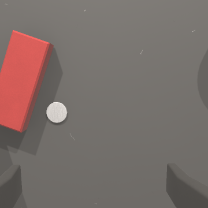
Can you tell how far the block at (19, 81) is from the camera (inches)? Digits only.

7.3

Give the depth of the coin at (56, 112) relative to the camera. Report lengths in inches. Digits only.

8.0

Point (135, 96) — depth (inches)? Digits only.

8.0

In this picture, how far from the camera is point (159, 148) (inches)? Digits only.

8.2

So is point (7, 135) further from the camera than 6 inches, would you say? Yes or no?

Yes

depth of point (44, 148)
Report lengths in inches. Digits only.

8.2

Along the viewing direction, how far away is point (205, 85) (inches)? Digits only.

8.0

